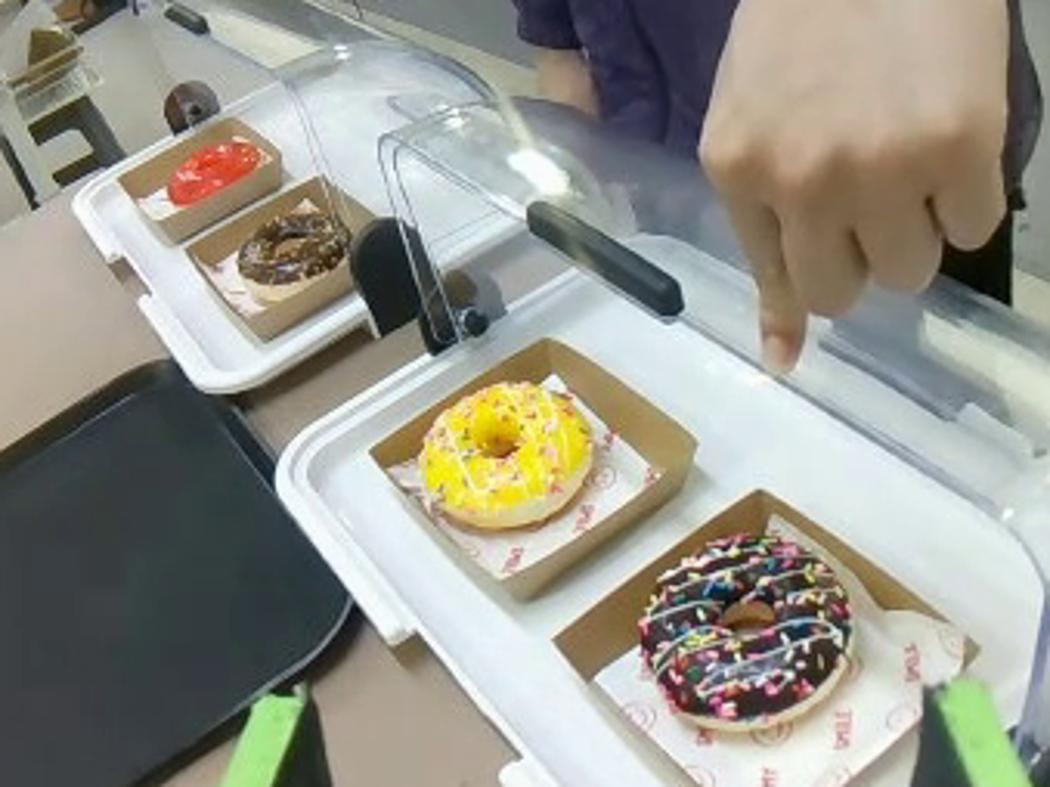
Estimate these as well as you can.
### Quick check: is the yellow donut too wide for fingers that open to 170 millimeters?
(A) No
(B) Yes
A

### Which is it in the photo: is the black tray at [119, 584] up or down from the yellow donut?
(A) down
(B) up
A

### Pick right or left: where is the black tray at [119, 584] relative to the yellow donut in the photo?
(A) right
(B) left
B

